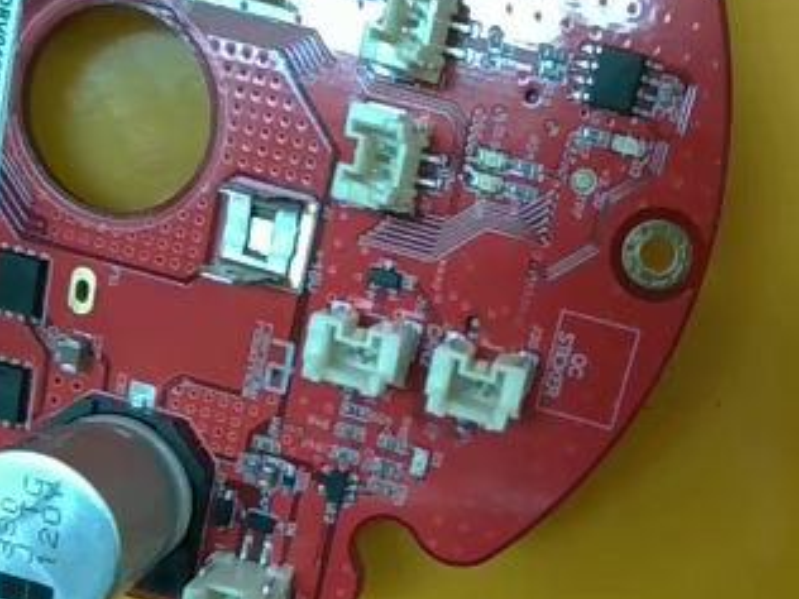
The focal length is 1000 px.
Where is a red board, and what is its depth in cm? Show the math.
Location: (544, 259)
Edges: (8, 132), (726, 132)
Span in pixels = 726 - 8 = 718 px
Physical span: about 6.4 cm
Distance = focal length * physical span / span in pixels = 1000 * 6.4 / 718 = 8.9 cm
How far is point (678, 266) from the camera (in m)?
0.086
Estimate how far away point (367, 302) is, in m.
0.090
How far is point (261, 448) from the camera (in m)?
0.094
